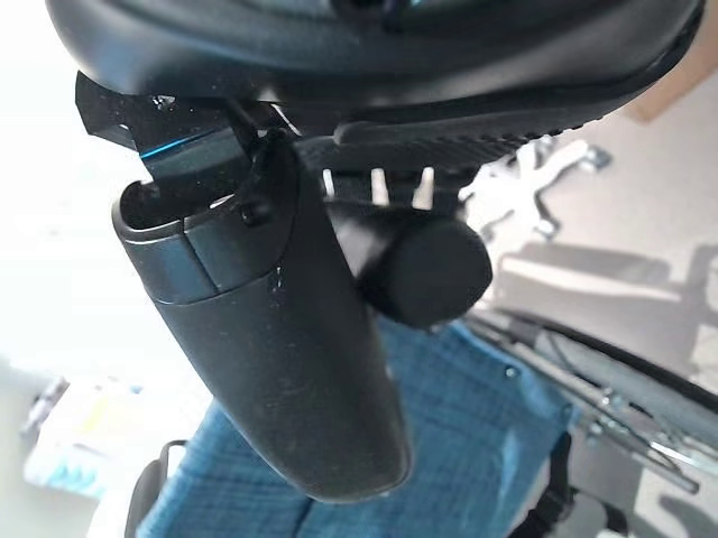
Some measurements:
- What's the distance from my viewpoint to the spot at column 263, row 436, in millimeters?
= 82
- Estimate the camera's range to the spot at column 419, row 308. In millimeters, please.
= 80
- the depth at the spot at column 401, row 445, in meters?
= 0.096
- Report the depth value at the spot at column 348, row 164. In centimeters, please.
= 7.8
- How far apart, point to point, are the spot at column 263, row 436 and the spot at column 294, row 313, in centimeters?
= 3.6
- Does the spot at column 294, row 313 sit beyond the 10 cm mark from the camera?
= No.
